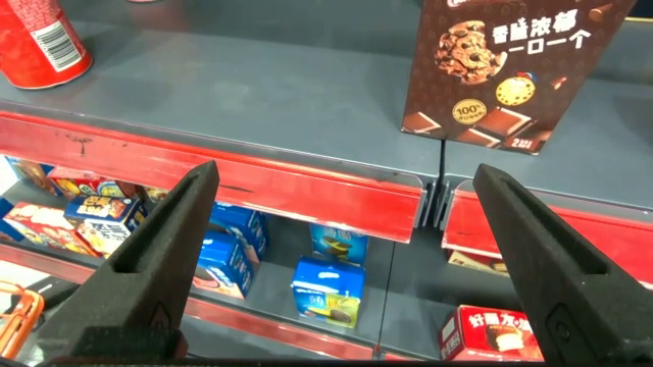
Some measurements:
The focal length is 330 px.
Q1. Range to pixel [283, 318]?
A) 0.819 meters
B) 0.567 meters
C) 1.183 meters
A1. B

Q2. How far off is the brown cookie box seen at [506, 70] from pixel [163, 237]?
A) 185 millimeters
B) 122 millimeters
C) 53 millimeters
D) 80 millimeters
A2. A

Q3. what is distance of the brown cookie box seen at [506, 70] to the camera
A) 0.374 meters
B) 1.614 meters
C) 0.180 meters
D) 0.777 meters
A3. C

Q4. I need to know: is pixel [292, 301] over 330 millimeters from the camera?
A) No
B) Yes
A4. B

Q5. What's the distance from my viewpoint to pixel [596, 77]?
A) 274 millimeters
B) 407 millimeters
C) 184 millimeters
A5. A

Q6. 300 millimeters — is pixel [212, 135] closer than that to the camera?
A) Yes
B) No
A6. A

